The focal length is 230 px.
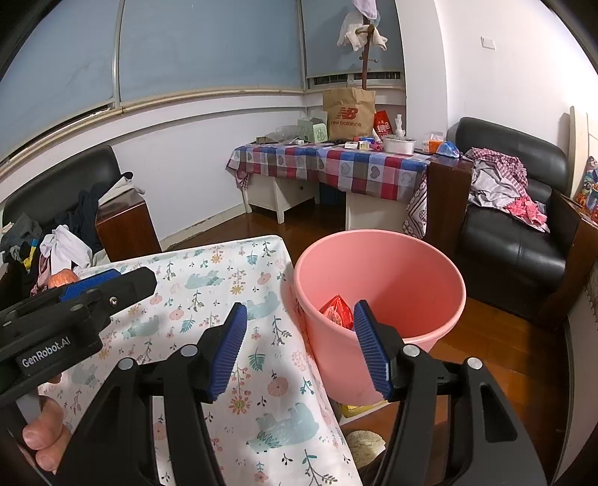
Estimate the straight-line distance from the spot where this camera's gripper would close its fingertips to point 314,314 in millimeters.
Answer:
92

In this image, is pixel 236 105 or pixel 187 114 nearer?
pixel 187 114

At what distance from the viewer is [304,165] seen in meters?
1.19

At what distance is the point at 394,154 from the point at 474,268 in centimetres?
61.8

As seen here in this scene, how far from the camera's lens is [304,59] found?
1.56m

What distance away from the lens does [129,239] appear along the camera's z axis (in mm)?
544

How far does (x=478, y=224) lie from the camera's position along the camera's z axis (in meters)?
0.69

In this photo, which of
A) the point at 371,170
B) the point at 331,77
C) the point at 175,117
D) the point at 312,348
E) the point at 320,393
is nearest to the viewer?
the point at 320,393

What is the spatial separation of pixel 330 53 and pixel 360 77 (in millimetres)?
355

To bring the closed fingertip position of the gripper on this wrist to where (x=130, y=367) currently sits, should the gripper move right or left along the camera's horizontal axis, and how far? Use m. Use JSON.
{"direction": "left", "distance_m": 0.061}

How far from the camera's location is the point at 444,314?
0.809 ft

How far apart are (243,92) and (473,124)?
1.50 meters

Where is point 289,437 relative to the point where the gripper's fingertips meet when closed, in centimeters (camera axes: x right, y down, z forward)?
(-1.0, 12.2, 1.4)

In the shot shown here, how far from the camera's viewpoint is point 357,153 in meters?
0.97

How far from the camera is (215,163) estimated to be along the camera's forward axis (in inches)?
57.27

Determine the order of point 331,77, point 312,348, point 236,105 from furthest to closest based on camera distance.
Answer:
point 331,77, point 236,105, point 312,348

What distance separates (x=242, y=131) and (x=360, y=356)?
1.69m

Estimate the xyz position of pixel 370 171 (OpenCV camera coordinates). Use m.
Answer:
(0.312, -0.337, 0.956)

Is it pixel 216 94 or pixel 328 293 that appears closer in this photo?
pixel 328 293

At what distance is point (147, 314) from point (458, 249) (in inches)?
39.38

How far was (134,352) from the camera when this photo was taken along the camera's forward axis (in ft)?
0.71

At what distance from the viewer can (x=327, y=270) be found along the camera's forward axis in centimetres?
35.3

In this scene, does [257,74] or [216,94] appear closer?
[216,94]

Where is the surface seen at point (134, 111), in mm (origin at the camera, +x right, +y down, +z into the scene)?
(-919, -746, 861)

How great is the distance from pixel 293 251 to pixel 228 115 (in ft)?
3.49

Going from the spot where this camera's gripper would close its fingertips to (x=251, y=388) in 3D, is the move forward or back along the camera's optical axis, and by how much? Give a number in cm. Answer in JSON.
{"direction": "forward", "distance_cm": 6.1}

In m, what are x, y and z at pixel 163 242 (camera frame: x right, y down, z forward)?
(-0.914, -0.026, 1.345)
